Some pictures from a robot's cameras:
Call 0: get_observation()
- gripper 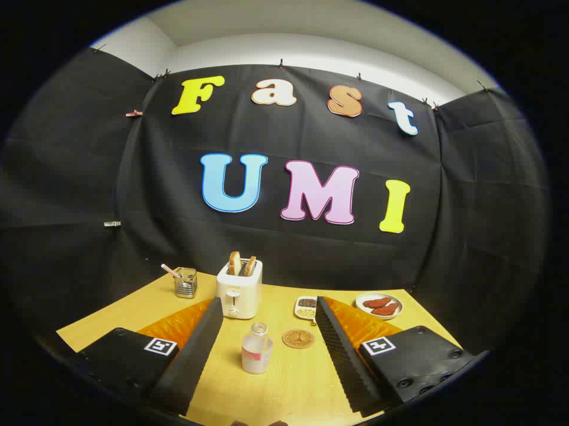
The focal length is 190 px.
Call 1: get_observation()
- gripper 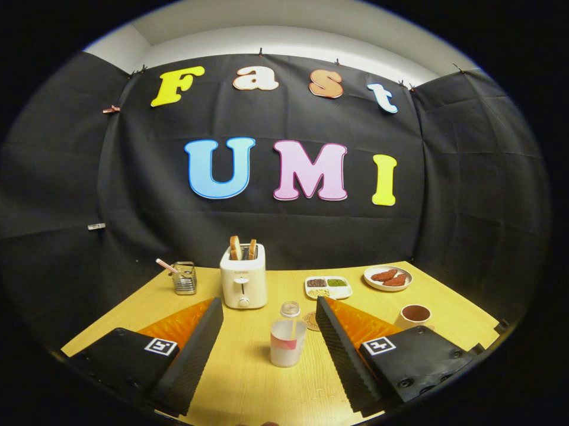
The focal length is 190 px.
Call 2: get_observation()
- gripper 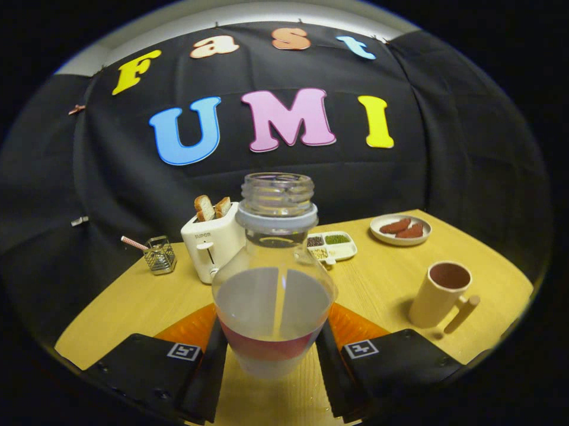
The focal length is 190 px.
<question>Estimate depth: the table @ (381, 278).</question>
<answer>I'd say 345mm.</answer>
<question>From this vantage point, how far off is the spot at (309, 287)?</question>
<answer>83mm.</answer>
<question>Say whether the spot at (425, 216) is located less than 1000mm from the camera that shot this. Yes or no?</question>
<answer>Yes.</answer>
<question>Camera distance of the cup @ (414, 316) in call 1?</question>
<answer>That's 323mm.</answer>
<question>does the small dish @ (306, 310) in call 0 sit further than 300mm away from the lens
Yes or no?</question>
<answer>Yes.</answer>
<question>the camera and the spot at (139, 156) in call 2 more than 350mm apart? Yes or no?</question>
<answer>Yes.</answer>
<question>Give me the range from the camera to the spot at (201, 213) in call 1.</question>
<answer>Close to 795mm.</answer>
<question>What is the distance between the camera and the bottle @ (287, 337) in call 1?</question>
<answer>I'd estimate 244mm.</answer>
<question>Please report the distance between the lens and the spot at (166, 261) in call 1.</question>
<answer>About 772mm from the camera.</answer>
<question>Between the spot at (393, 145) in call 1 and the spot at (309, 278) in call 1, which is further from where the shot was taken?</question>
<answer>The spot at (393, 145) in call 1, by depth.</answer>
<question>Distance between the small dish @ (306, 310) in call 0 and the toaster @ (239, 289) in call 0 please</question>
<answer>I get 255mm.</answer>
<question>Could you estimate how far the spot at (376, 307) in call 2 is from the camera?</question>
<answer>267mm, roughly.</answer>
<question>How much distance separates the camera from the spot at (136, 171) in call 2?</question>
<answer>The spot at (136, 171) in call 2 sits about 628mm away.</answer>
